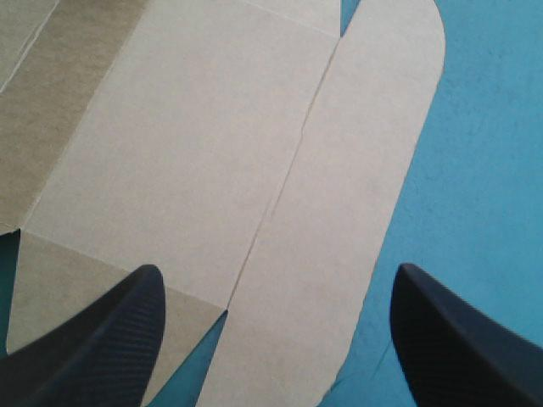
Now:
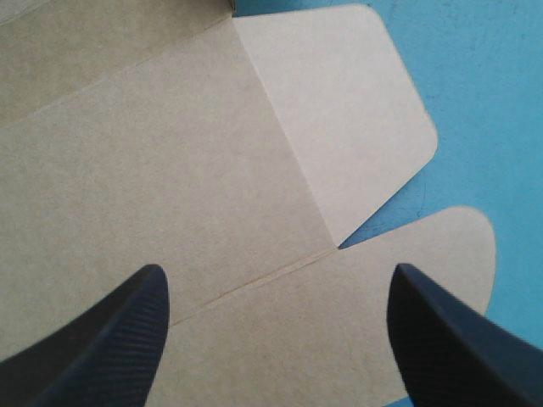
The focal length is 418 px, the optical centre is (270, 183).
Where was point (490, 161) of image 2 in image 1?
[481, 241]
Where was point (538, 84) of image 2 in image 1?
[528, 171]
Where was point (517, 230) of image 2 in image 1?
[501, 306]
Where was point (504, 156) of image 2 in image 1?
[493, 237]
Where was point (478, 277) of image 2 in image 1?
hidden
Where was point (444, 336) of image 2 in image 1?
on the gripper
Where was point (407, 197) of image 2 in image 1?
hidden
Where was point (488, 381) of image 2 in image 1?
on the gripper
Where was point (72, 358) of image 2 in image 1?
on the gripper
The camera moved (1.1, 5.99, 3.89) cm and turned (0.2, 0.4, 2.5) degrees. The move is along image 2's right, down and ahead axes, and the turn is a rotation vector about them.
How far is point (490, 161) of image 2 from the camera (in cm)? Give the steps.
Same point in image 1: (481, 241)
Lens distortion: small
Without the rotation = (481, 241) rotated by (-0.2, -0.4, -2.5) degrees = (480, 233)
Disparity in y = 233 − 161 = 72 px
Pixels from centre = 233 − 183 = 50 px
Depth = (focal length × move down − pixels from centre × move ahead) / disparity = (418 × 5.99 − 50 × 3.89) / 72 = (2503.82 − 194.5) / 72 = 2309.32 / 72 = 32.1 cm
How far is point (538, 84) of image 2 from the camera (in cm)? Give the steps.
Same point in image 1: (528, 171)
Lens distortion: small
Without the rotation = (528, 171) rotated by (-0.2, -0.4, -2.5) degrees = (523, 161)
Disparity in y = 161 − 84 = 77 px
Pixels from centre = 161 − 183 = -22 px
Depth = (focal length × move down − pixels from centre × move ahead) / disparity = (418 × 5.99 − (-22) × 3.89) / 77 = (2503.82 − (-85.58)) / 77 = 2589.4 / 77 = 33.6 cm
